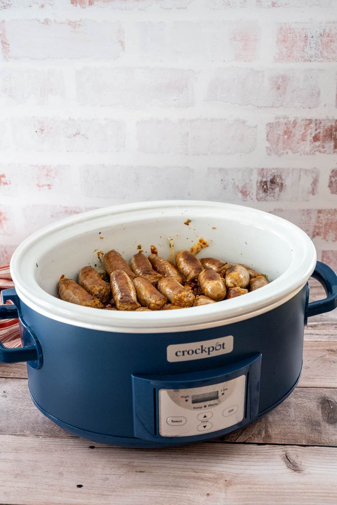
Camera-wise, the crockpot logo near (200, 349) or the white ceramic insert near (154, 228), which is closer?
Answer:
The crockpot logo
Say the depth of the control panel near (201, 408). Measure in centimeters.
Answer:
Approximately 70.6 centimeters
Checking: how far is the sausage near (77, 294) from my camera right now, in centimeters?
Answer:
Approximately 79.8 centimeters
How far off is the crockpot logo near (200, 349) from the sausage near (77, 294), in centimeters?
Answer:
Approximately 18.1 centimeters
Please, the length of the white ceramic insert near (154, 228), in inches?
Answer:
Approximately 14.5 inches
